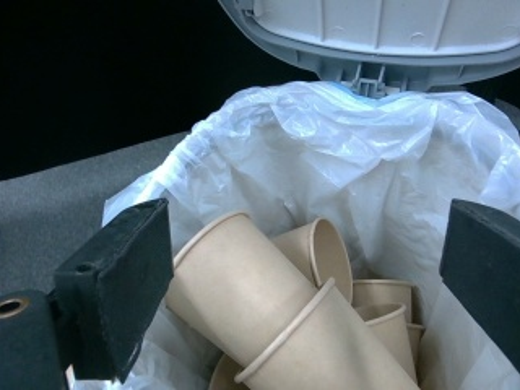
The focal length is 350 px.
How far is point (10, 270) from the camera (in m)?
1.208
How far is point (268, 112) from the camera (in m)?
0.232
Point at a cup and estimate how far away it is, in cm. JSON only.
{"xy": [239, 293], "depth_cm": 17.2}
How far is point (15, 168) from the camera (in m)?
1.270
